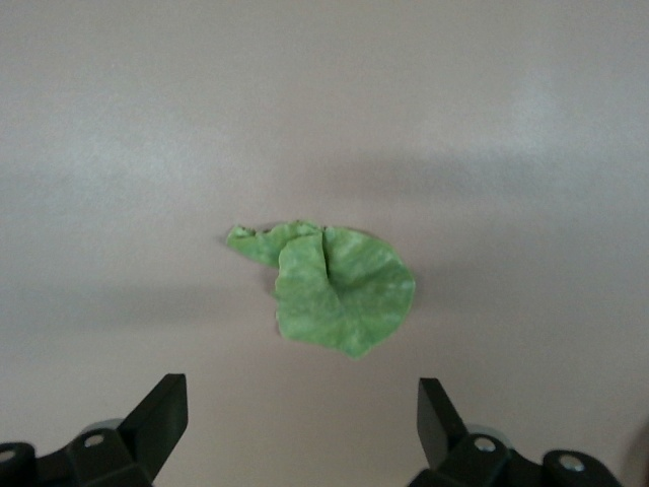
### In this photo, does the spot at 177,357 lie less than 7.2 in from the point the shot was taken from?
no

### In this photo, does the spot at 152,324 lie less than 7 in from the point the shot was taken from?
no

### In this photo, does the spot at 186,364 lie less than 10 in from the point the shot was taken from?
no

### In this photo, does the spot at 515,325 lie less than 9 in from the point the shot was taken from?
no

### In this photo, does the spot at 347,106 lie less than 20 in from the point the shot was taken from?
yes

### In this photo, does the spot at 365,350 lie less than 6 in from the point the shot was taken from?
no

